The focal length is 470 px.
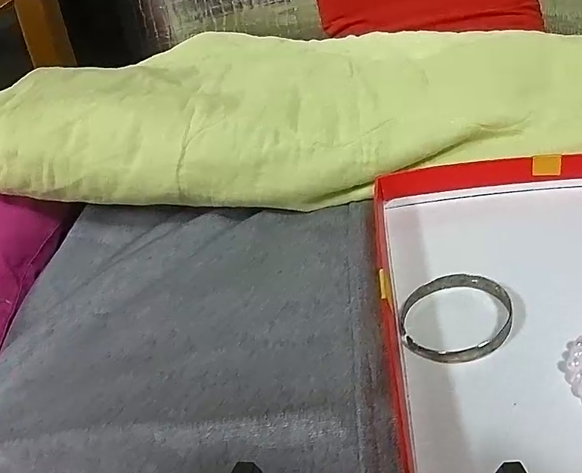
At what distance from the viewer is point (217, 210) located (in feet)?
1.384

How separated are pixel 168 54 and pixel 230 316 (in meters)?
0.482

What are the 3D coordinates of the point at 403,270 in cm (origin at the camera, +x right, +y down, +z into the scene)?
(7.1, 2.1, 29.0)

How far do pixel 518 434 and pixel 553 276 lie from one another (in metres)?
0.116

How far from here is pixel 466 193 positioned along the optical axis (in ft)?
1.137

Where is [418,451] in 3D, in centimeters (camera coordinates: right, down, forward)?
(5.4, 9.2, 17.9)

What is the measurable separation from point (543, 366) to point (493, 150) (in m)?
0.224

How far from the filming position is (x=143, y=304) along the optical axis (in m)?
0.342

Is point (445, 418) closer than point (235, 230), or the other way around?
point (445, 418)

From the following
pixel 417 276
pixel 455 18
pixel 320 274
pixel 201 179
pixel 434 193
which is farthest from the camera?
pixel 455 18

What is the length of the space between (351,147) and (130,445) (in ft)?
0.894

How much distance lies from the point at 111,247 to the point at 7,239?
120mm

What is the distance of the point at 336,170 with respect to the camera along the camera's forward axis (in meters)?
0.375

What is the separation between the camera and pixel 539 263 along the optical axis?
262 millimetres

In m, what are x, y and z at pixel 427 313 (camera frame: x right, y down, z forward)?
(0.077, 0.042, 0.250)

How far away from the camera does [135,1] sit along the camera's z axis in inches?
34.25

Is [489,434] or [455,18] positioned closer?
[489,434]

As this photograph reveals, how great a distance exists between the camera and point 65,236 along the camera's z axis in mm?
470

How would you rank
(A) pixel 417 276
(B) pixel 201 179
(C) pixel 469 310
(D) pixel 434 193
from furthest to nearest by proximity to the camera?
(B) pixel 201 179 > (D) pixel 434 193 > (A) pixel 417 276 > (C) pixel 469 310

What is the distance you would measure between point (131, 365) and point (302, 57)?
0.363 metres

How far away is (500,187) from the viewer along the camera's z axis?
34.1 centimetres

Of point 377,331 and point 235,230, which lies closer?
point 377,331

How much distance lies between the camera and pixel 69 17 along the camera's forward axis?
2.529ft
